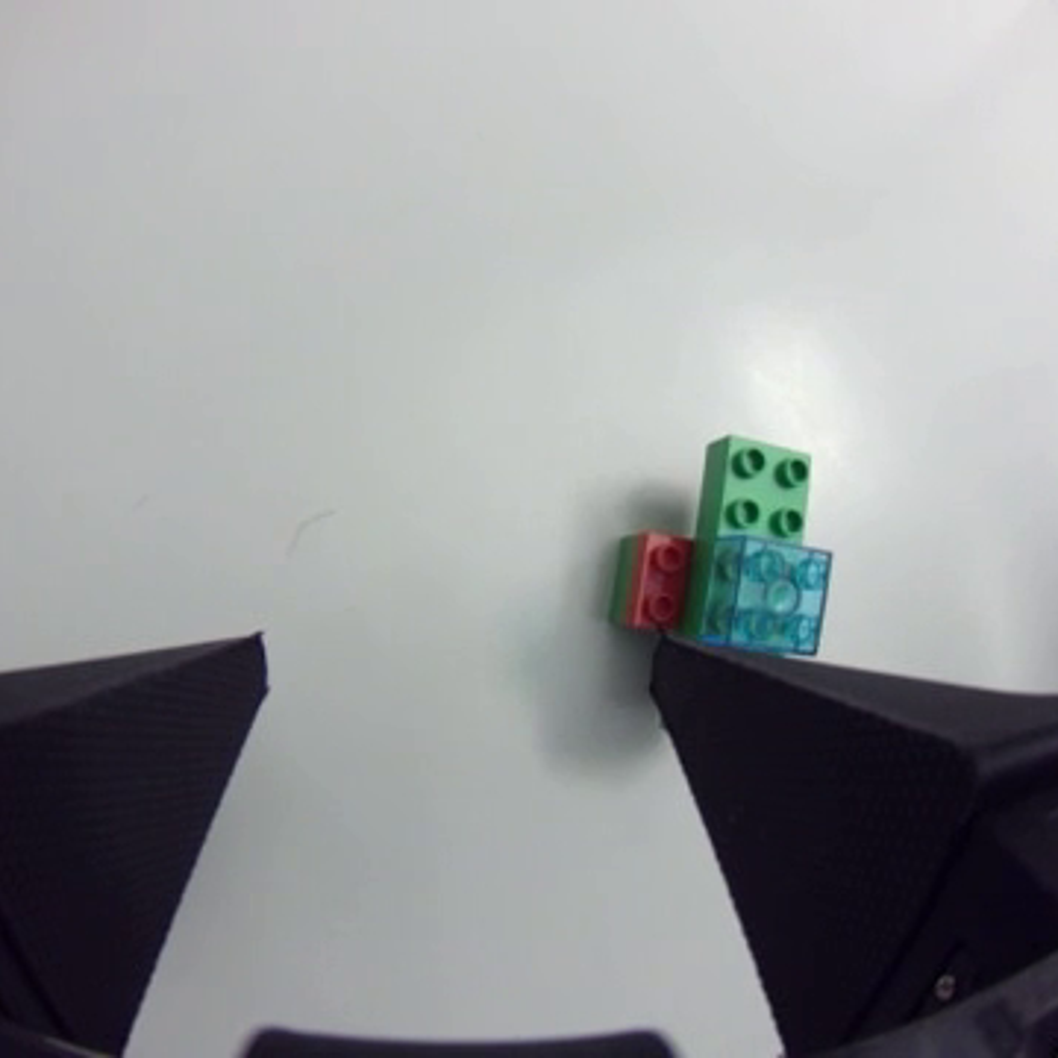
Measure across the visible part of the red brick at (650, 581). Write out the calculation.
True span ≈ 3.2 cm
Opposite edges: (643, 629), (659, 533)
Apparent span = √((659 - 643)² + (629 - 533)²) = 97 px
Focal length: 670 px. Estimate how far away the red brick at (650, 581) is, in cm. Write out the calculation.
Depth = focal length × true span / apparent span = 670 × 3.2 / 97 = 22.1 cm
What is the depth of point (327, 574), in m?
0.230
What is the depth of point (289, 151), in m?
0.255
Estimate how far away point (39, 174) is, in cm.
25.0
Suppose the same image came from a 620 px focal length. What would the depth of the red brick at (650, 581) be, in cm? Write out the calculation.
Depth = focal length × true span / apparent span = 620 × 3.2 / 97 = 20.5 cm
